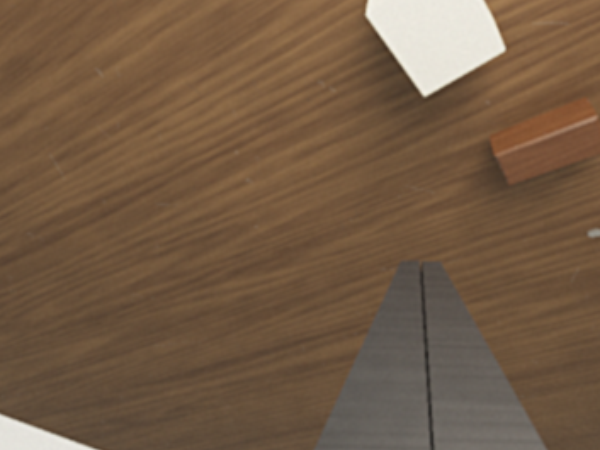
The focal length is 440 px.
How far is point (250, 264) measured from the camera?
1.381 ft

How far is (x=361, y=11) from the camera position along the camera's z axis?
23.3 cm

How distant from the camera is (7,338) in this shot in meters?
0.59

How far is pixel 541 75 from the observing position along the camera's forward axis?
236 millimetres

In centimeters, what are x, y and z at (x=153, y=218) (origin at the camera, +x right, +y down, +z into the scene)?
(-11.4, -0.9, 39.5)

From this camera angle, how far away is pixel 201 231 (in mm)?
398

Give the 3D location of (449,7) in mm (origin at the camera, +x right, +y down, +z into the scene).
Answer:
(68, -100, 183)

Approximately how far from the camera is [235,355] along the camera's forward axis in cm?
55.5

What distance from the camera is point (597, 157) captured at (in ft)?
0.88

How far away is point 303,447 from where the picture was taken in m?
0.76

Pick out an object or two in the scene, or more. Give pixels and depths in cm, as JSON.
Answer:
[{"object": "block", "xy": [434, 17], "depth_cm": 18.8}]
